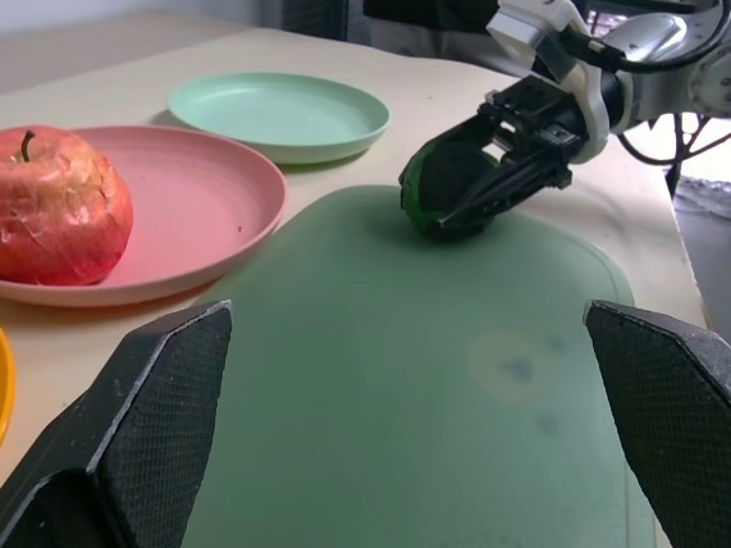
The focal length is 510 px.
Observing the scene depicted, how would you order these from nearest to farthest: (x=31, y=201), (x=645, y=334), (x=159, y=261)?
(x=645, y=334), (x=31, y=201), (x=159, y=261)

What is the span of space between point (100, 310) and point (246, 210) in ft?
0.366

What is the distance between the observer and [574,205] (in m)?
0.370

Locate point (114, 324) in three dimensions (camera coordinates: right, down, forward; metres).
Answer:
(-0.116, 0.023, 0.232)

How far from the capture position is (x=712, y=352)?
0.071m

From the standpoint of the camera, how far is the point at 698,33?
0.311 metres

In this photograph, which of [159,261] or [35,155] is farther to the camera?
[159,261]

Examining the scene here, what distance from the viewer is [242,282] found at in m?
0.262

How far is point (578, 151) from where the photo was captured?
0.304 m

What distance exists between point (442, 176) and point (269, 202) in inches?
4.21

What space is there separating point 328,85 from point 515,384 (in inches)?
15.53

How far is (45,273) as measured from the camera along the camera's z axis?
0.721 feet

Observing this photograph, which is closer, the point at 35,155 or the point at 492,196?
the point at 35,155

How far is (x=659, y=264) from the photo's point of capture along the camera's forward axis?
314mm

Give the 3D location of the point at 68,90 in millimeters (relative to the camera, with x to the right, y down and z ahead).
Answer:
(-288, -179, 483)

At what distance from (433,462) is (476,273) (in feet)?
0.410

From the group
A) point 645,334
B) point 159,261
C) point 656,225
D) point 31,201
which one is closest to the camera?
point 645,334

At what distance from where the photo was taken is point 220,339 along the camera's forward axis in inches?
3.62

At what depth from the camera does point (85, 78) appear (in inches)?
20.39

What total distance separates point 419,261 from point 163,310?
13.8 centimetres

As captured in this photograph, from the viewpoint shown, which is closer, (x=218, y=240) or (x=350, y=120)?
(x=218, y=240)

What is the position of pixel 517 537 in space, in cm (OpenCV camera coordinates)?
(5.1, 8.8, 16.8)

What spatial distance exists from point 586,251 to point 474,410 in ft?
0.522
